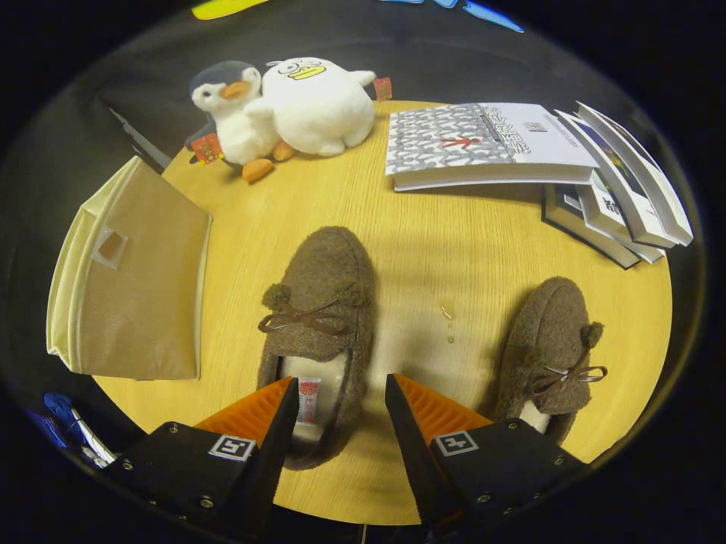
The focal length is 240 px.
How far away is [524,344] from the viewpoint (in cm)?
14.0

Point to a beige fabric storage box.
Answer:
[141, 279]

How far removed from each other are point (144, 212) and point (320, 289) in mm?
216

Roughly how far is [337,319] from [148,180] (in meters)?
0.268

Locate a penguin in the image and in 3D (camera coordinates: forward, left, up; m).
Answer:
[231, 113], at (0.220, 0.168, 0.247)

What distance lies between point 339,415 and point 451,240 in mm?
215

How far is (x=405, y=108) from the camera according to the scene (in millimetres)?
365

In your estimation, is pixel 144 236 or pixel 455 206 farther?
pixel 455 206

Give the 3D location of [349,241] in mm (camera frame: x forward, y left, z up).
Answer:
(199, 11, 29)

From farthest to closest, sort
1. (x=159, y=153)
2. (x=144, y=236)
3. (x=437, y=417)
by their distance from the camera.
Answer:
1. (x=159, y=153)
2. (x=144, y=236)
3. (x=437, y=417)

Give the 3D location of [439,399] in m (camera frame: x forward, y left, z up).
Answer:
(0.105, -0.042, -0.075)

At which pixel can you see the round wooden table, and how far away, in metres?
(424, 249), 0.247 metres

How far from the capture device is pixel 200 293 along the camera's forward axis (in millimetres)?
254

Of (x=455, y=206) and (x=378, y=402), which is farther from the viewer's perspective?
(x=455, y=206)

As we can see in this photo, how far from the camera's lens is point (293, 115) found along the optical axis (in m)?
0.236

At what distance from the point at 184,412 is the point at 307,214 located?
339 millimetres

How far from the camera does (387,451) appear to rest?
6.51 inches

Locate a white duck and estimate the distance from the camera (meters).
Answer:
[318,102], 0.221 meters

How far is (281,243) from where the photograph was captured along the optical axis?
0.894ft

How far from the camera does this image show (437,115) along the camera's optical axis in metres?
0.255

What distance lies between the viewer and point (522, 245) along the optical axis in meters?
0.233
